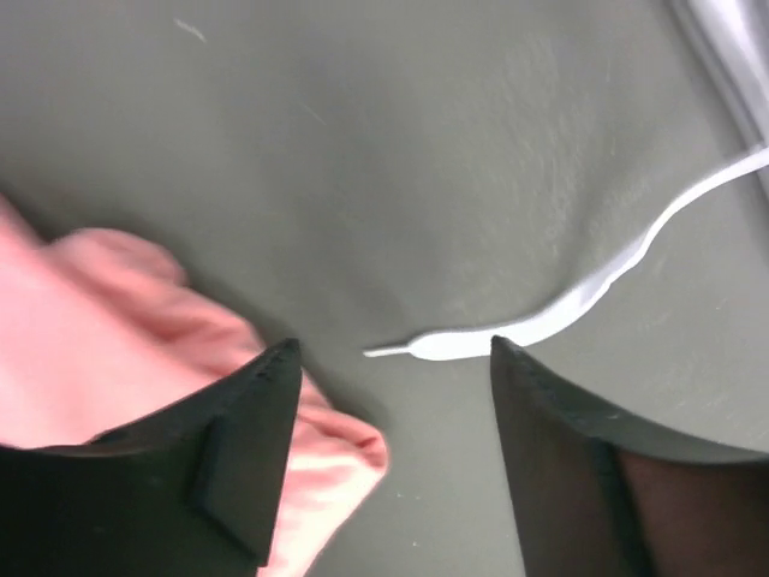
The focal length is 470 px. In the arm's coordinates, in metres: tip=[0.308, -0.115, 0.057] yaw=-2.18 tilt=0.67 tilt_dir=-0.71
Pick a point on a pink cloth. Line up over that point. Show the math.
Pink cloth: pixel (108, 339)
Spot straight below the gripper: (387, 315)
Offset right in the picture ≈ -0.093 m
Offset up in the picture ≈ 0.002 m
Picture right, in the arm's axes = (cos(yaw), sin(yaw)) = (cos(-2.18), sin(-2.18)) = (-0.572, -0.820)
Picture up, in the arm's axes = (-sin(yaw), cos(yaw)) = (0.820, -0.572)
Move = offset right × picture right + offset up × picture up = -0.093 × (-0.572, -0.820) + 0.002 × (0.820, -0.572) = (0.055, 0.075) m
Goal = tip + move = (0.308, -0.115) + (0.055, 0.075) = (0.363, -0.040) m
Distance to move = √(0.055² + 0.075²) = 0.093 m
Already lined up (within 0.02 m)? 0.093 ≥ 0.02, so no
